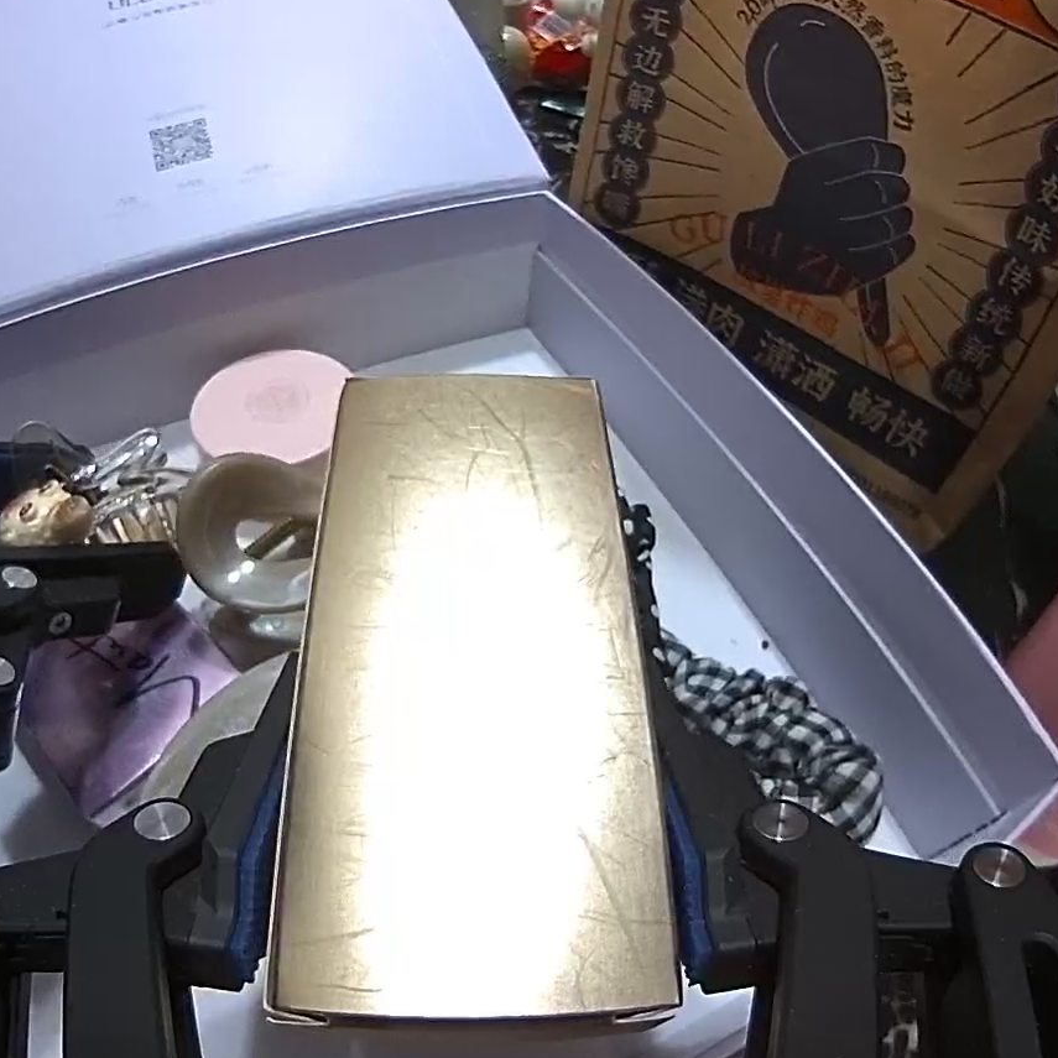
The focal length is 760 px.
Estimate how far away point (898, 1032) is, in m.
0.12
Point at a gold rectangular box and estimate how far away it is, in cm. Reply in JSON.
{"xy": [472, 859], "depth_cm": 7.7}
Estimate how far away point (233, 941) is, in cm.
6.3
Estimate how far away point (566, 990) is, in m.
0.07
